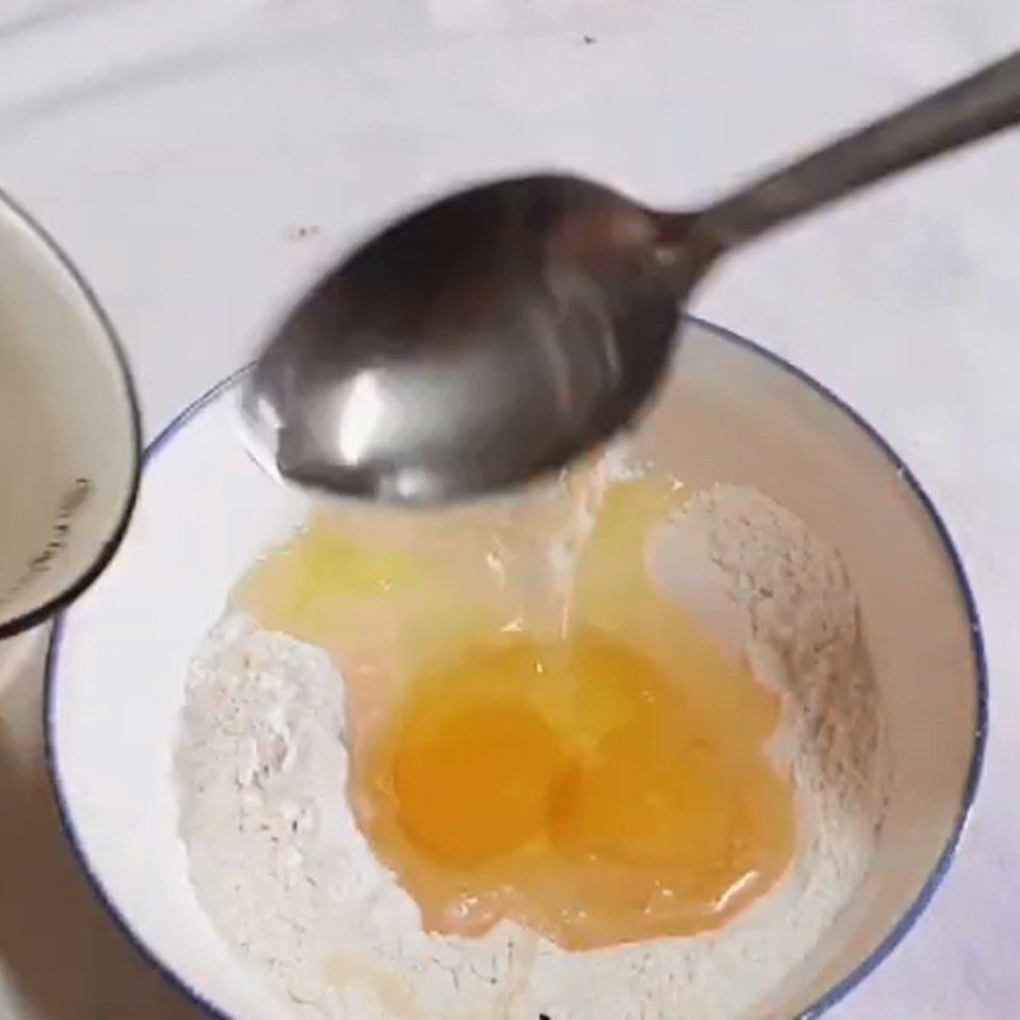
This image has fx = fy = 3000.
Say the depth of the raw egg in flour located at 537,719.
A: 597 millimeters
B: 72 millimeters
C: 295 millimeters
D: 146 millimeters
A

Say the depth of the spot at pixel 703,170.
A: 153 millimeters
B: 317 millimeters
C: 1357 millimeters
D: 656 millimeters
D

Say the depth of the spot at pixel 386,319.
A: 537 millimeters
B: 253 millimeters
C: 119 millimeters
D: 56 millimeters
A

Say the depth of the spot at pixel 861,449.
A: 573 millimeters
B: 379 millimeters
A

